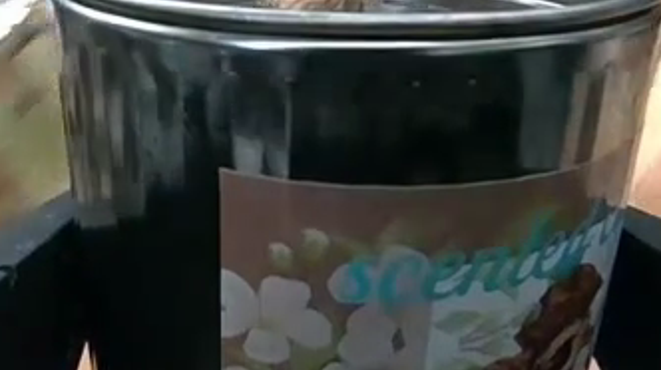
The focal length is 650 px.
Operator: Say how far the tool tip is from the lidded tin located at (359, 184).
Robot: 5.1 cm
